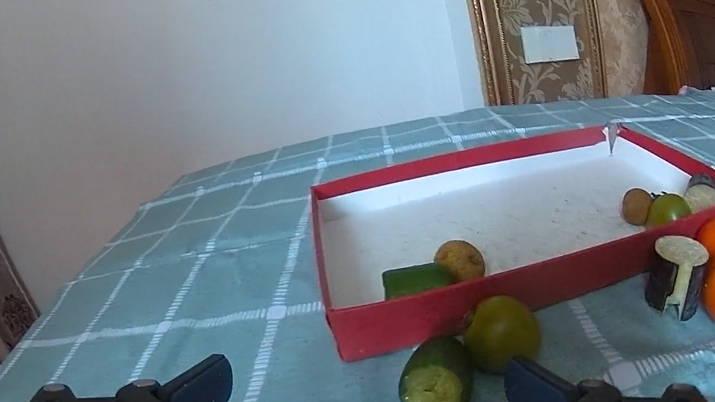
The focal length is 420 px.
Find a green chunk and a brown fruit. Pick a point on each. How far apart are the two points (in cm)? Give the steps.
Green chunk: at (409, 280), depth: about 20.5 cm
Brown fruit: at (635, 205), depth: about 25.2 cm
Difference across the image: about 17.8 cm
Depth difference = 25.2 - 20.5 = 4.7 cm
Distance = sqrt(difference across the image^2 + depth difference^2) = sqrt(17.8^2 + 4.7^2) = 18.4 cm
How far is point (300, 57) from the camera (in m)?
0.795
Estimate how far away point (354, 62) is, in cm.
82.9
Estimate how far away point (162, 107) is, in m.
0.754
